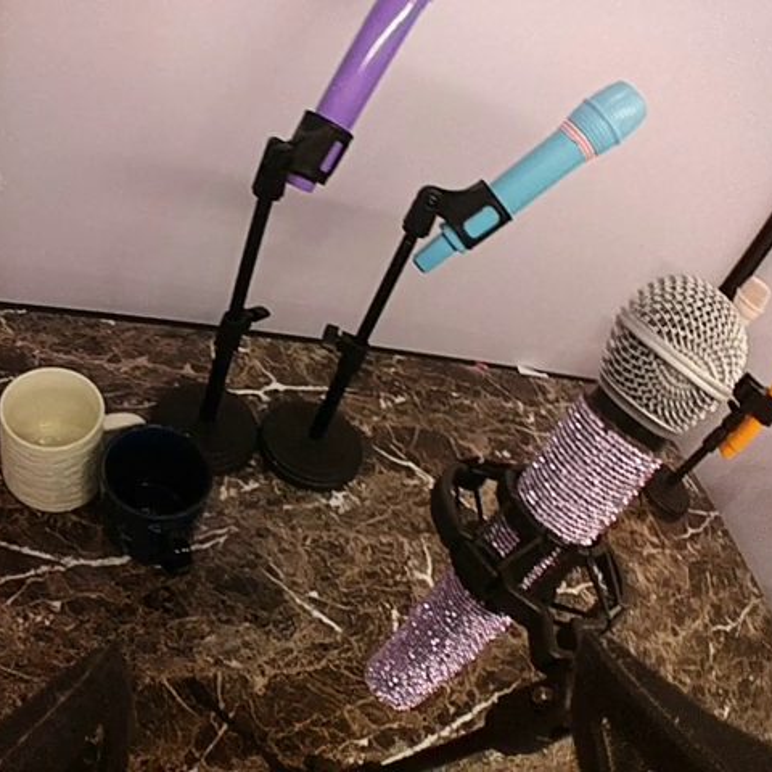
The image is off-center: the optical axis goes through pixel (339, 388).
What is the 3D position of the glittery microphone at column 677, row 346 relative to the camera, given as x, y, z in inches with axes x right, y down, z forward?
[4.2, -0.5, 6.0]
